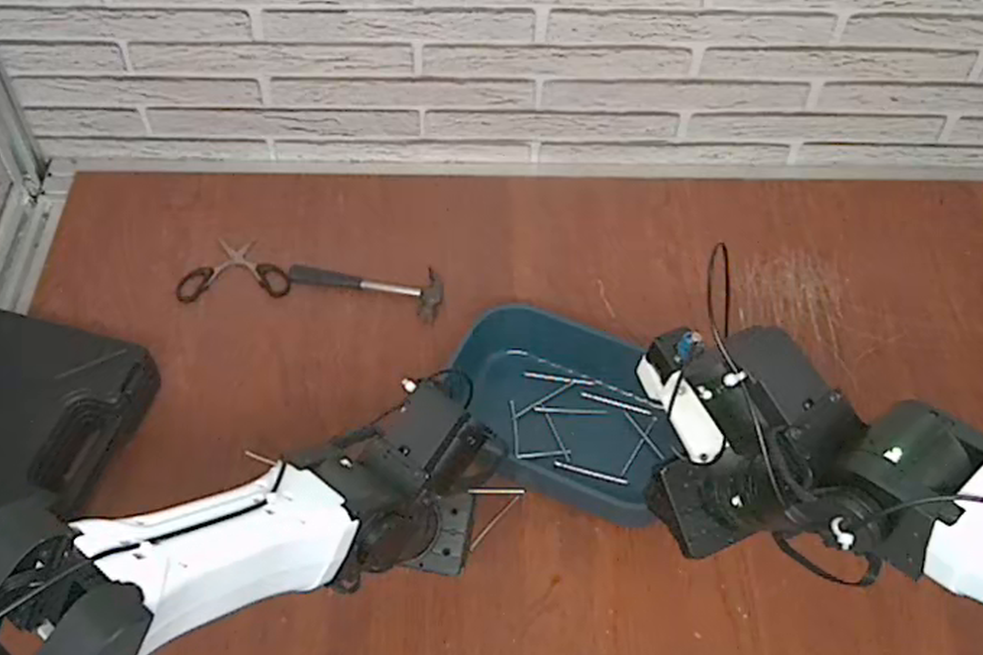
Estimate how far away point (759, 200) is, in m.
1.22
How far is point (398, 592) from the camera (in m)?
0.92
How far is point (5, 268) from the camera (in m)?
1.19
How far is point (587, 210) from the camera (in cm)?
120.1
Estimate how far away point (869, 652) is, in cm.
88.4
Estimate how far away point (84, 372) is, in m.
0.98
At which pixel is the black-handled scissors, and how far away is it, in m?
(194, 285), 1.120 m
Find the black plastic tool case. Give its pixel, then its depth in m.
(13, 399), 0.965 m
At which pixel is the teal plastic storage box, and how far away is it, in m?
(576, 412), 1.022 m
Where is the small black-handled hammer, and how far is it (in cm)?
(430, 295), 110.3 cm
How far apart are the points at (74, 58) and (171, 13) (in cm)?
13.2
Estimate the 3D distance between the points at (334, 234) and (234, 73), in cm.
21.1
